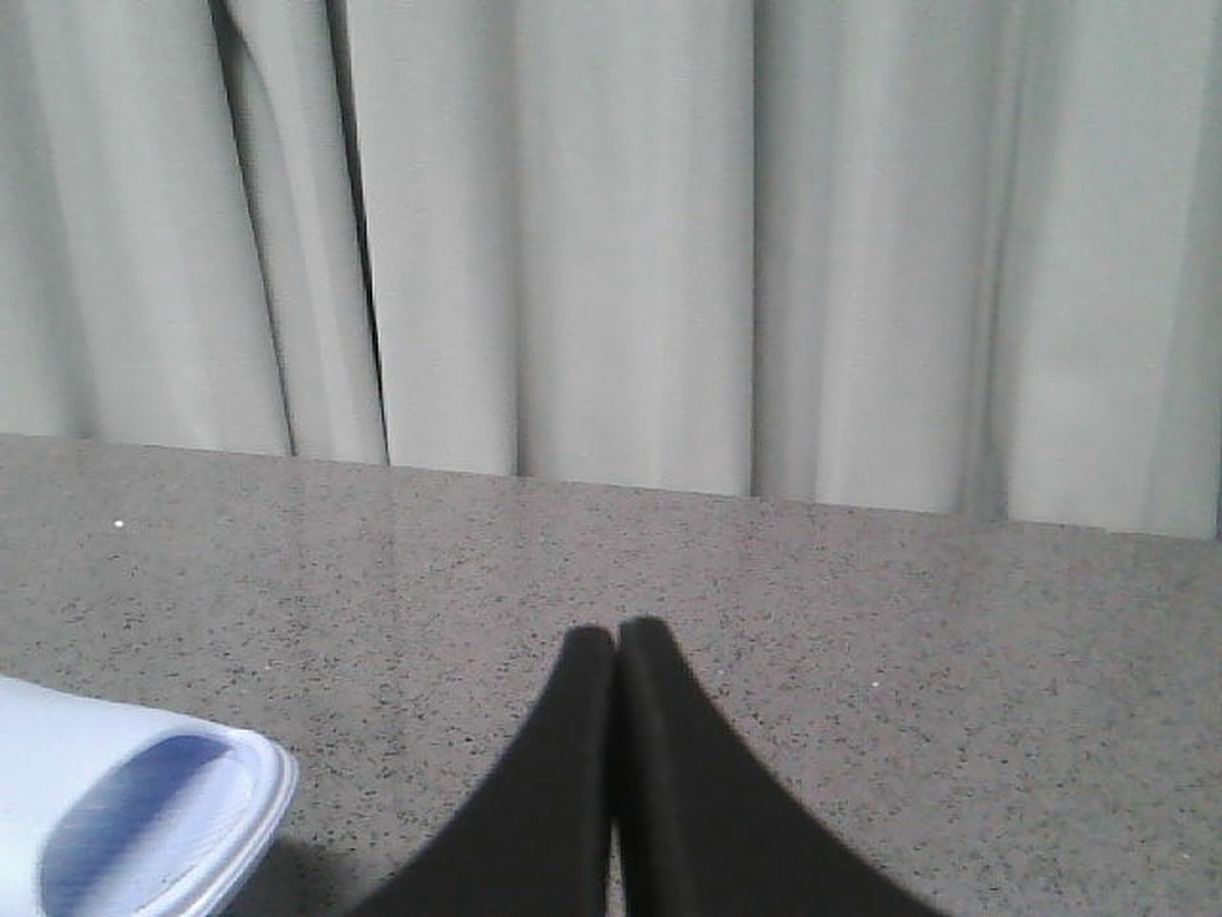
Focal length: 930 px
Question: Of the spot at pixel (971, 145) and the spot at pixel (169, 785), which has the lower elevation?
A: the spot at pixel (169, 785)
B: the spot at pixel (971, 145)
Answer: A

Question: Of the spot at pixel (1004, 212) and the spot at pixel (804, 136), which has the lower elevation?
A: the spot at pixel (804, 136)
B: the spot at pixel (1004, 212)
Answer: B

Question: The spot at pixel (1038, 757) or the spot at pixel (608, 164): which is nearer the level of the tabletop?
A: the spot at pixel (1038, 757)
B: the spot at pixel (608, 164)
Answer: A

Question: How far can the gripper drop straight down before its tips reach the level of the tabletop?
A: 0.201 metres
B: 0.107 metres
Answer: A

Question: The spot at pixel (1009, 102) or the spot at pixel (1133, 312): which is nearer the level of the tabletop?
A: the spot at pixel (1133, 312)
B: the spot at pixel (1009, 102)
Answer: A

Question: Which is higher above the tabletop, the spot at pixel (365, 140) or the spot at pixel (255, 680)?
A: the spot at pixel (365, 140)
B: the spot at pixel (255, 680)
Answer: A

